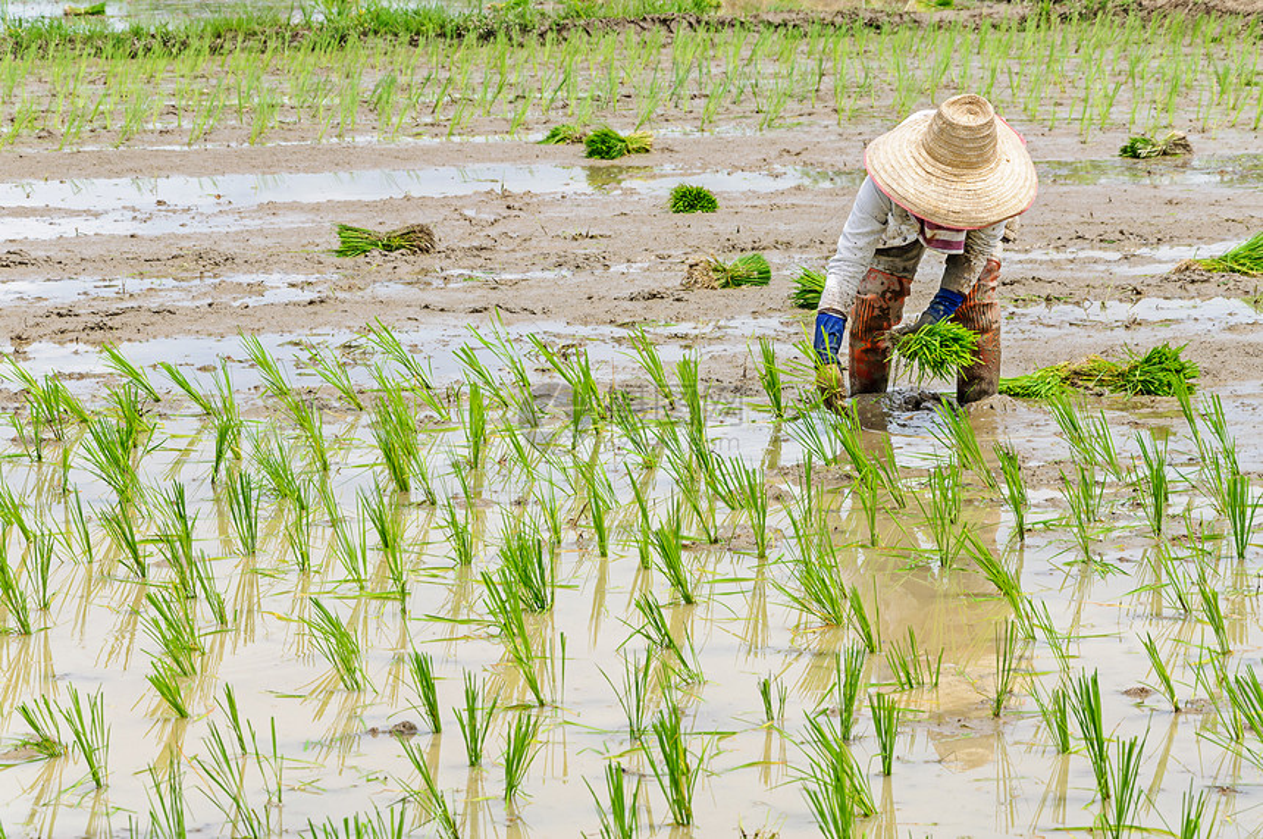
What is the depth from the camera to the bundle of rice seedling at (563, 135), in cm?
1835.9
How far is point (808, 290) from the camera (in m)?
10.62
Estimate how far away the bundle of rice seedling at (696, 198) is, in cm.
1423.4
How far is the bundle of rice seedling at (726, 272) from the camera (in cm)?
1139.1
